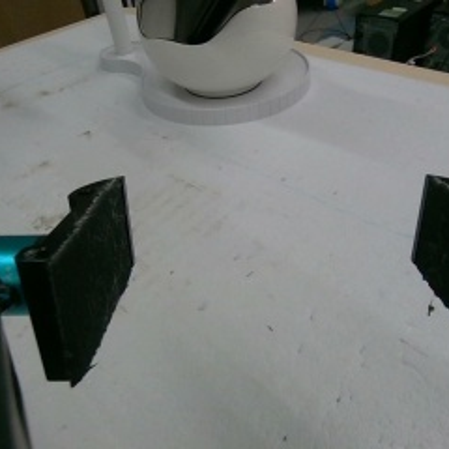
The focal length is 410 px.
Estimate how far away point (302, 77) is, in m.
0.378
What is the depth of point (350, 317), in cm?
20.0
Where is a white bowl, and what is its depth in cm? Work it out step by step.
Position in the image: (217, 68)
Edges: (144, 48), (289, 48)
Apparent span = 289 - 144 = 145 px
Actual span: about 12.0 cm
Distance = focal length * actual span / apparent span = 410 * 12.0 / 145 = 33.9 cm
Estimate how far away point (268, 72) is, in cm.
34.7
